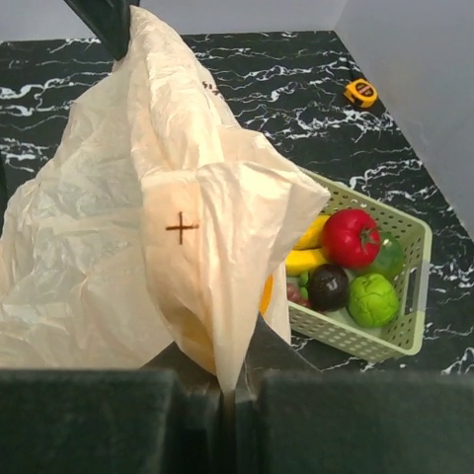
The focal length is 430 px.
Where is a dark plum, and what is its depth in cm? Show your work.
Location: (329, 286)
Edges: (306, 288), (348, 288)
Size in pixels = 348 − 306 = 42 px
True size ≈ 5.4 cm
Distance = focal length × true size / size in pixels = 430 × 5.4 / 42 = 55.3 cm
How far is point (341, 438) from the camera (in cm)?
3.1
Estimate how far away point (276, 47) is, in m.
0.87
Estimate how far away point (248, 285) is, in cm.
8.4
